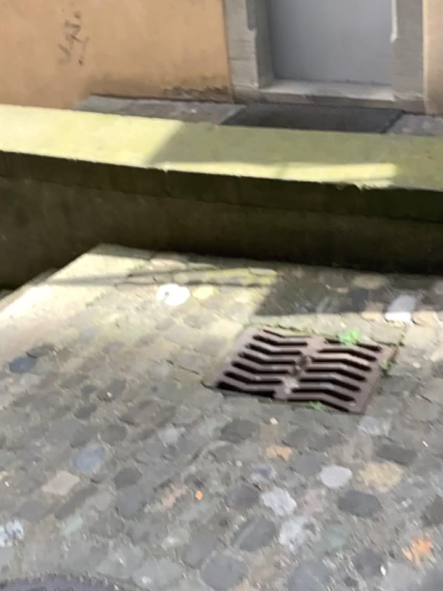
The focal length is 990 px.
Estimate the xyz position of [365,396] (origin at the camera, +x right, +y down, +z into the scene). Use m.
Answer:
(0.42, 0.29, 2.93)

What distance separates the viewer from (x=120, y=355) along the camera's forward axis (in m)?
3.28

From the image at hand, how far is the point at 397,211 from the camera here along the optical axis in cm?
341

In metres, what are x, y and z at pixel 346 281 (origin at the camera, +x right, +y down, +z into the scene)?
(0.45, -0.05, 3.53)

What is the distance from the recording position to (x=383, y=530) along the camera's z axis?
242 cm

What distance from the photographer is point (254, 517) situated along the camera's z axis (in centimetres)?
252

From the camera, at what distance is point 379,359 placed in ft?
10.1

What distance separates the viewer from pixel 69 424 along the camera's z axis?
295cm

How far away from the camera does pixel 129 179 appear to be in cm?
386

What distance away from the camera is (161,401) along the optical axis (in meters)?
3.02

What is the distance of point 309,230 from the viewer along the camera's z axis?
11.7 ft

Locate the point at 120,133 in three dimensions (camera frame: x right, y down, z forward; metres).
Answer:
(-0.42, -0.68, 4.08)
